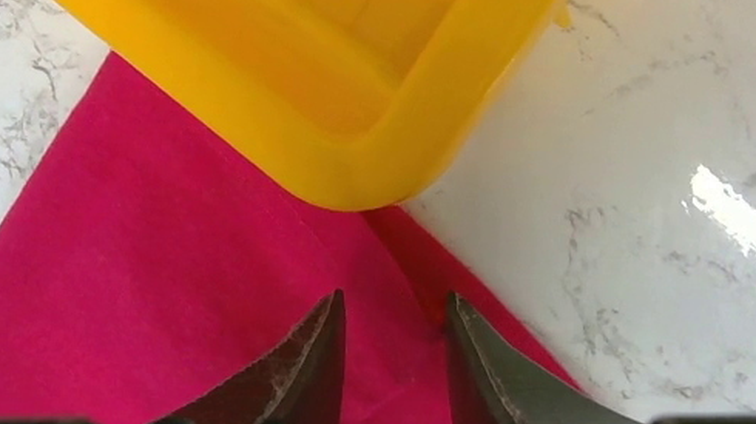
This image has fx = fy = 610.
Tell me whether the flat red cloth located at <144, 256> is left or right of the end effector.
Left
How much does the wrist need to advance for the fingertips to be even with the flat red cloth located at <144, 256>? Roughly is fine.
3 centimetres
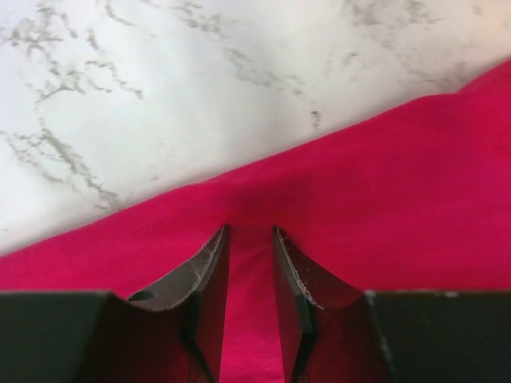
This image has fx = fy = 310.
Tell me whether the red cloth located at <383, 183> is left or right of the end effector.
Right
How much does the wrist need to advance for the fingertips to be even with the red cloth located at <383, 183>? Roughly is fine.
1 centimetre
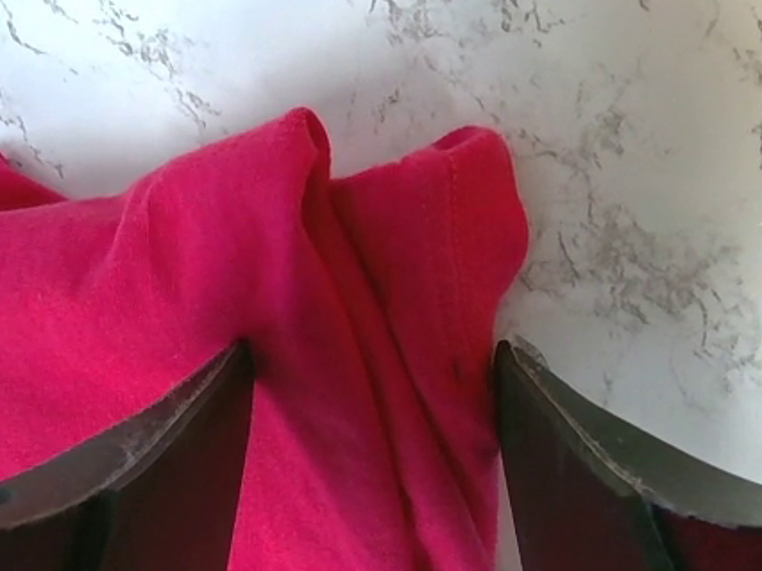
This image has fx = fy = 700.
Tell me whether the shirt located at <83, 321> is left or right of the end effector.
Left
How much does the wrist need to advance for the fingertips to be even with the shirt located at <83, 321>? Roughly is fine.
1 centimetre
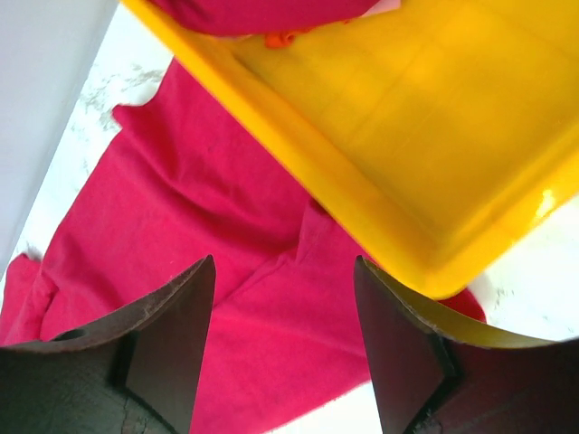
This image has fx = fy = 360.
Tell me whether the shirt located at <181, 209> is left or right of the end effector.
Left
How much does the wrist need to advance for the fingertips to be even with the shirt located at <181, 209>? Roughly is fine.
12 centimetres
